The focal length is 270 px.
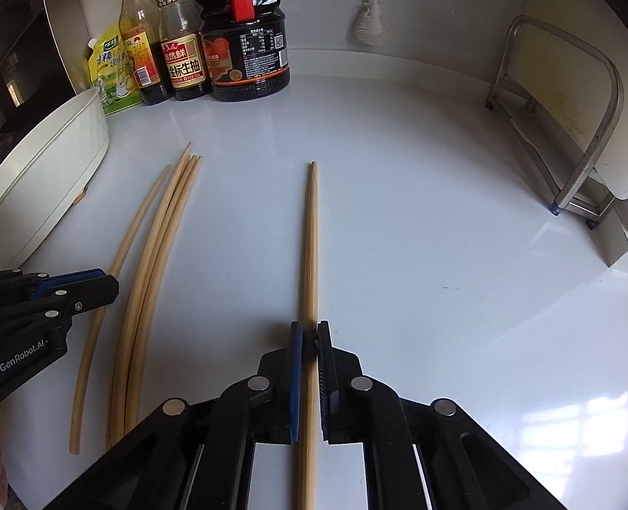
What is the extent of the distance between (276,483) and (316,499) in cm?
2.0

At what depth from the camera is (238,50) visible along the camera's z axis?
21.7cm

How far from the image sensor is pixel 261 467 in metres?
0.09

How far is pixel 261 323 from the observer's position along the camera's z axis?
0.431 ft

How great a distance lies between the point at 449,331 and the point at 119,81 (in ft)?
1.82

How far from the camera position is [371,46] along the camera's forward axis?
27.7 cm

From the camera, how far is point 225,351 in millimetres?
123

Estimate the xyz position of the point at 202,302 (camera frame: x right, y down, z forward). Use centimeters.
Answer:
(-6.2, 2.6, 13.8)

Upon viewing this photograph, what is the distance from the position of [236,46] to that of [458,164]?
0.827 feet

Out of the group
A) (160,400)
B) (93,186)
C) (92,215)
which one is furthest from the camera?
(93,186)

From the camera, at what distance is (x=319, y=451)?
0.318ft

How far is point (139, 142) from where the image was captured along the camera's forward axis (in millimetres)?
246

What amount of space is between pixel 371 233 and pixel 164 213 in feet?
0.48

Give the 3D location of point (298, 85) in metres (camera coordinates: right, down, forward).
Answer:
(-0.018, -0.221, 0.297)

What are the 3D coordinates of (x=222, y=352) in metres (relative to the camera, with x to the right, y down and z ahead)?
(-0.046, 0.049, 0.123)

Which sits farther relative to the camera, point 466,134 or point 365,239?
point 466,134

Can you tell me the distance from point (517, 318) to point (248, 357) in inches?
6.27

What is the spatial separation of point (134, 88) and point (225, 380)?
1.547 ft

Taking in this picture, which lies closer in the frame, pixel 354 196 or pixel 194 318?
pixel 194 318

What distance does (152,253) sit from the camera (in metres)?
0.16

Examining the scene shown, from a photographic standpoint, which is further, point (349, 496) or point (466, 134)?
point (466, 134)

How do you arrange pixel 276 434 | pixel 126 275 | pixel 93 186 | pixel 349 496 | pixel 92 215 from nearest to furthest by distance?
pixel 276 434
pixel 349 496
pixel 126 275
pixel 92 215
pixel 93 186

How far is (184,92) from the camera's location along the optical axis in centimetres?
28.7
